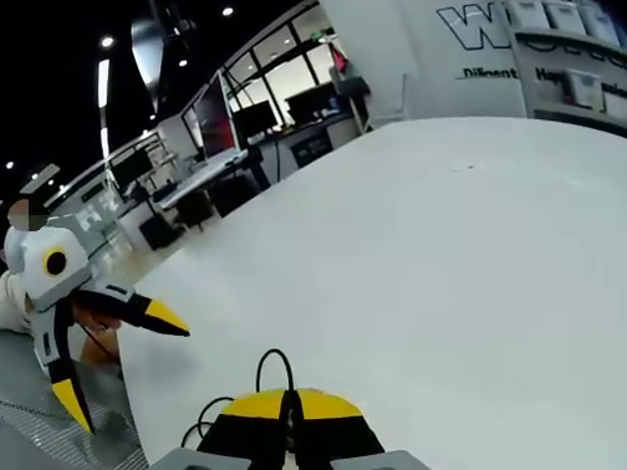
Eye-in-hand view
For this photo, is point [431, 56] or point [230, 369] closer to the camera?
Point [230, 369]

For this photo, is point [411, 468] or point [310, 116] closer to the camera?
Point [411, 468]

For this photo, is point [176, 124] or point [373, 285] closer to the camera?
Point [373, 285]

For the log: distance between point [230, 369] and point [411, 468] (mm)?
About 198 mm

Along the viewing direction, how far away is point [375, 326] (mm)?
About 200 mm

